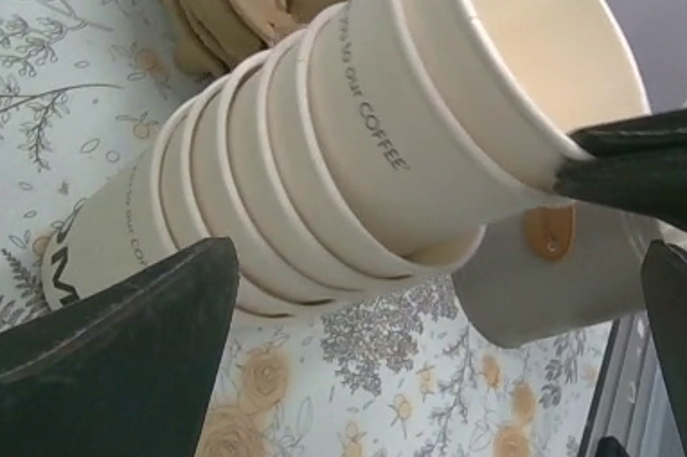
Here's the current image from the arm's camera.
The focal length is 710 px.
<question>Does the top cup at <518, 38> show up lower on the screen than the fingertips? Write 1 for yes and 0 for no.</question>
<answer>0</answer>
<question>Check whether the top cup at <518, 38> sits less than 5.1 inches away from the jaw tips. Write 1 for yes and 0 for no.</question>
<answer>1</answer>
